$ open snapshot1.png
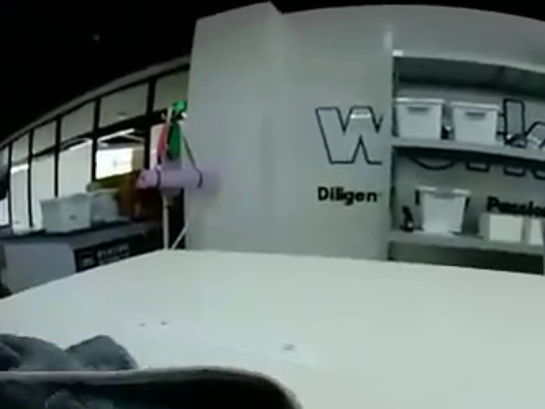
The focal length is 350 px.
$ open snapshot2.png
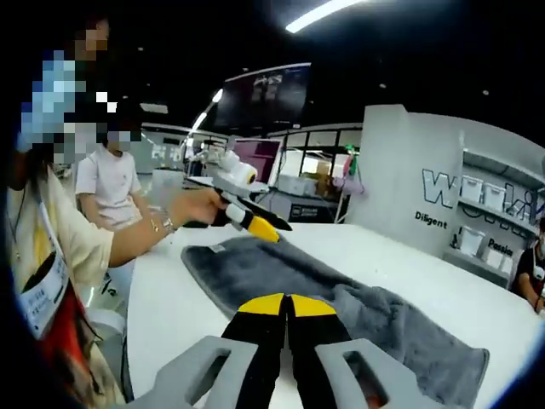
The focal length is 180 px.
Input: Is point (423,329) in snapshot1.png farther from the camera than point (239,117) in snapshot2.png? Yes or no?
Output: no
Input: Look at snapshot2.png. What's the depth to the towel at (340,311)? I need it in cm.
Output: 25 centimeters
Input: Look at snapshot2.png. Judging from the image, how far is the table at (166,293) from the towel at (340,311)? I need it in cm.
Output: 28 centimeters
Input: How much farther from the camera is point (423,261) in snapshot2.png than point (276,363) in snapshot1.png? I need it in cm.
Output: 28 centimeters
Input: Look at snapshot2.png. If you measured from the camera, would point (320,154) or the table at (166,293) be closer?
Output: the table at (166,293)
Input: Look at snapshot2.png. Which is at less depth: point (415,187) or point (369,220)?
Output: point (415,187)
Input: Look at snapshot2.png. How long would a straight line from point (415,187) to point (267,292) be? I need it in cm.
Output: 272 centimeters
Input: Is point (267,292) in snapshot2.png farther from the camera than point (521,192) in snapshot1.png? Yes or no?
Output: no
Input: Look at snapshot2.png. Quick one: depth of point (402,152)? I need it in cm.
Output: 220 centimeters
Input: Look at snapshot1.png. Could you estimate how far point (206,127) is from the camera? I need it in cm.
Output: 286 centimeters
